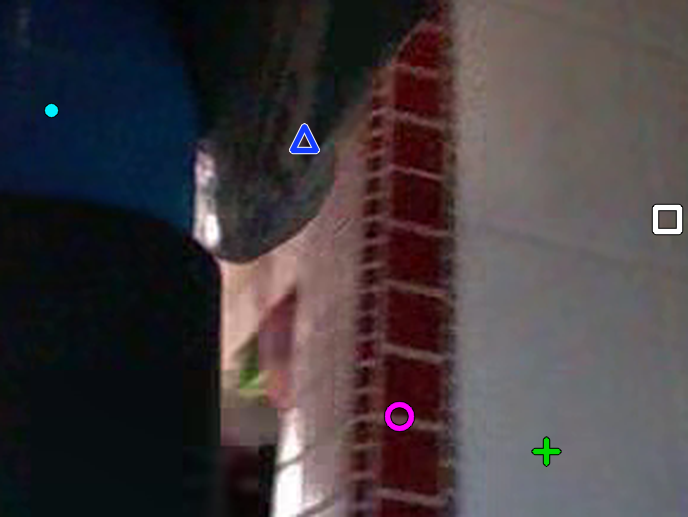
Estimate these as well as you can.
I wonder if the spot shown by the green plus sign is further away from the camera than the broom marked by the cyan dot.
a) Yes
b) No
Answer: a)
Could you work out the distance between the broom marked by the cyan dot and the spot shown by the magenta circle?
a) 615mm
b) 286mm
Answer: a)
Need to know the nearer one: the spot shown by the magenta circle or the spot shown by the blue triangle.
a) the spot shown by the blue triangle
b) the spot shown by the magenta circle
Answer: a)
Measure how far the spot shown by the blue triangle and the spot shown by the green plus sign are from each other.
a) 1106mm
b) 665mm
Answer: b)
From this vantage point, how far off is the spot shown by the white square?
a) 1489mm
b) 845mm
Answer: b)
